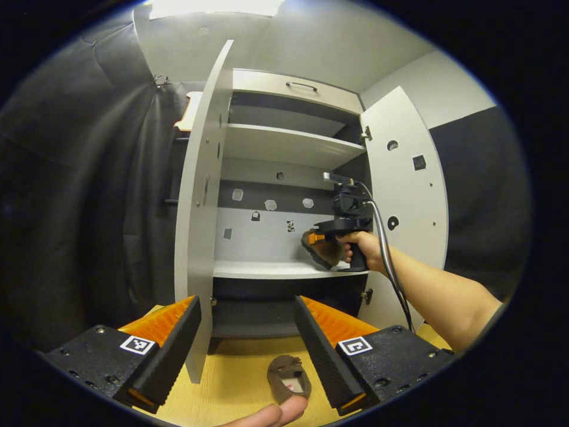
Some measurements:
Depth to the spot at (330, 158), please.
(A) 66.6 cm
(B) 14.7 cm
(C) 141.9 cm
(D) 31.3 cm
(A)
Depth to the spot at (149, 285), please.
(A) 58.7 cm
(B) 29.1 cm
(C) 118.5 cm
(A)
Depth to the spot at (92, 265), please.
(A) 9.7 cm
(B) 32.7 cm
(C) 17.9 cm
(D) 59.9 cm
(B)
Depth to the spot at (271, 210), please.
(A) 71.6 cm
(B) 300.4 cm
(C) 34.9 cm
(D) 146.6 cm
(A)
Depth to the spot at (391, 124), please.
(A) 82.4 cm
(B) 42.2 cm
(B)
Depth to the spot at (198, 276), please.
(A) 21.2 cm
(B) 60.0 cm
(C) 35.6 cm
(D) 100.9 cm
(A)
